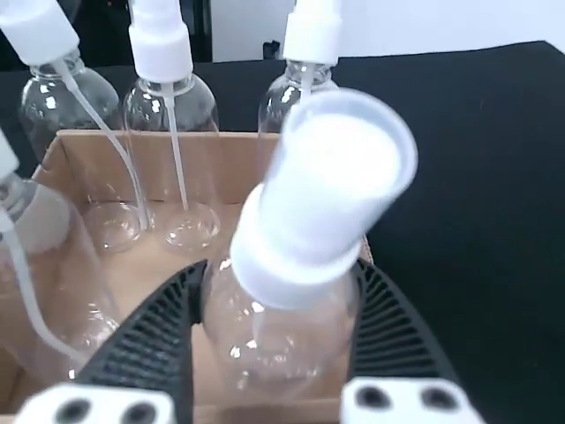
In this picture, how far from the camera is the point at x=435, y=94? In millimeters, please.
Close to 358 mm.
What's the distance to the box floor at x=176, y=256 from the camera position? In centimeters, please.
It's roughly 22.1 cm from the lens.
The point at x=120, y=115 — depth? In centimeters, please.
Roughly 18.0 cm.
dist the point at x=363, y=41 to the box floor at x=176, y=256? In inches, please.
Somewhere around 29.2 in.
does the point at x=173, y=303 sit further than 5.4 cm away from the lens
Yes
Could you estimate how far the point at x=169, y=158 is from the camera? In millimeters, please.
It's roughly 182 mm from the lens.
